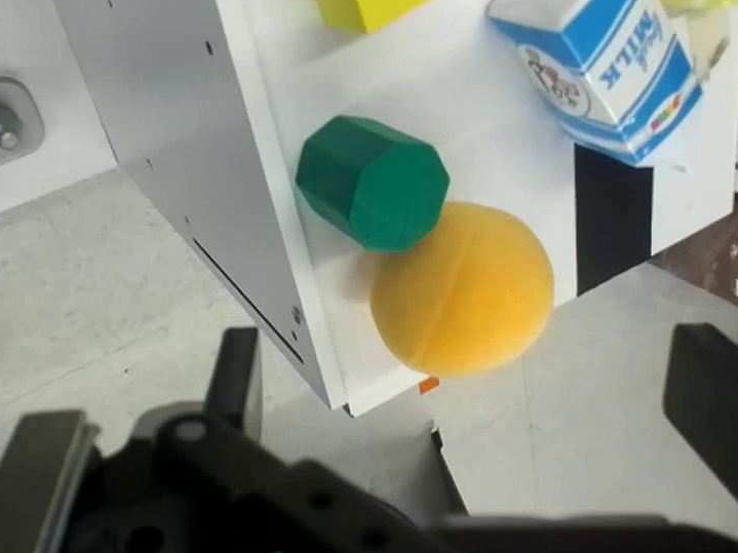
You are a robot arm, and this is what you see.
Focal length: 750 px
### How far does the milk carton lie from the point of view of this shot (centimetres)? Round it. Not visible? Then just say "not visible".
26

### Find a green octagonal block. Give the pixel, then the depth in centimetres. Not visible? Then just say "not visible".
385,186, 24 centimetres

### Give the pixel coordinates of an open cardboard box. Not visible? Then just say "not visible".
not visible

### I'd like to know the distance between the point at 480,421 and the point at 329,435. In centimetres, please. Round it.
41

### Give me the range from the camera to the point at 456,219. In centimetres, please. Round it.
28

